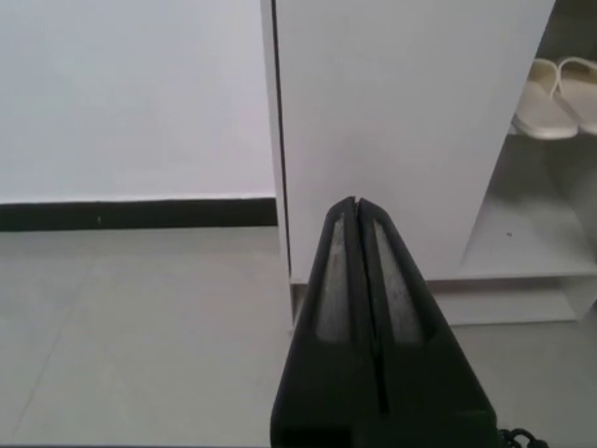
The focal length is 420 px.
In this image, the depth of the surface at x=462, y=241 is roughly 60.3 centimeters.
When the surface at x=130, y=333 and the surface at x=459, y=209 are compared by distance to the camera, the closer is the surface at x=459, y=209.
The vector from the surface at x=114, y=275 to the surface at x=462, y=241 has a length of 66.2 centimeters.
From the viewpoint of this photo, the surface at x=516, y=416 is 65.7 centimeters away.
The estimated depth of the surface at x=565, y=249 from the camera is 68.9 centimeters.
Judging by eye, the surface at x=114, y=275 is 85.5 centimeters from the camera.
The distance from the camera to the surface at x=263, y=163 is 83.7 centimeters.
